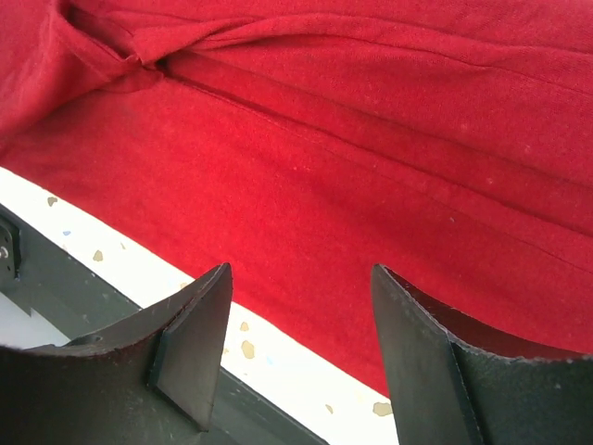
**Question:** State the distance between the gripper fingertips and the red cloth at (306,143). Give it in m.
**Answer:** ~0.088 metres

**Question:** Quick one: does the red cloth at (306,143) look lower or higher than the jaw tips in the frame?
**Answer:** higher

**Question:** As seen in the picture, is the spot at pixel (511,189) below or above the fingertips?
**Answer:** above

